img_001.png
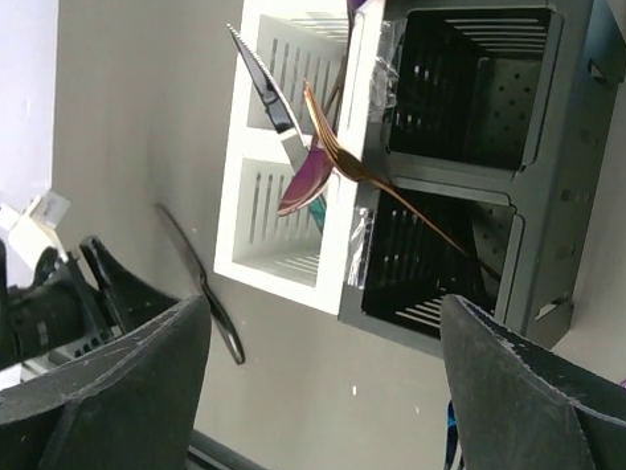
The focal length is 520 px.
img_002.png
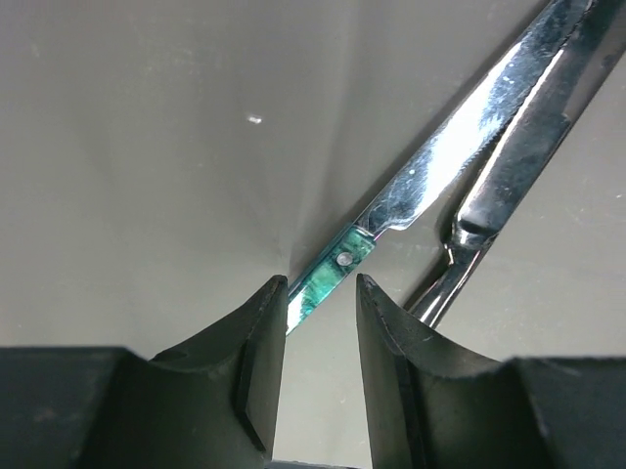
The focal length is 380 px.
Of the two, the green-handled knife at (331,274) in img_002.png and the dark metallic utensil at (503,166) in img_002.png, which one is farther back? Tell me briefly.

The green-handled knife sits farther back.

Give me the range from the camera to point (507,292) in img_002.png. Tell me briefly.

It's 0.163 m away.

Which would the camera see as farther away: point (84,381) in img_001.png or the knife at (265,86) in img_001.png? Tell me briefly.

It would be the knife at (265,86) in img_001.png.

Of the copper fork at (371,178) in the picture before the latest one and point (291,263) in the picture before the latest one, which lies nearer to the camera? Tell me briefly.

The copper fork at (371,178) in the picture before the latest one is nearer.

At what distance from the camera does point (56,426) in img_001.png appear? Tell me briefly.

Maybe 0.066 m.

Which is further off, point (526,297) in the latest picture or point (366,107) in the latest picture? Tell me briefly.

Point (526,297) in the latest picture, it's more distant.

